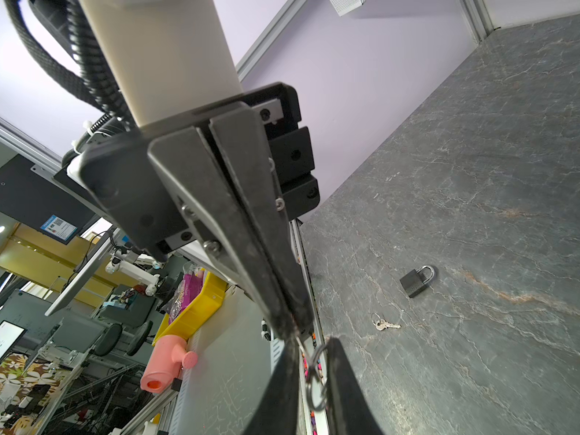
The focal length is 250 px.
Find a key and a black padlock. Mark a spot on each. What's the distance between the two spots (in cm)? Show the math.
Key: pixel (382, 324), depth ≈ 37.5 cm
Black padlock: pixel (414, 284), depth ≈ 36.3 cm
Offset across the image ≈ 7.4 cm
Depth offset = 37.5 - 36.3 = 1.2 cm
Total distance = √(offset across the image² + depth offset²) = √(7.4² + 1.2²) = 7.5 cm
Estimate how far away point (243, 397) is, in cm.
49.8
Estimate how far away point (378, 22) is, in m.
0.63
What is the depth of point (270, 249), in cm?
7.5
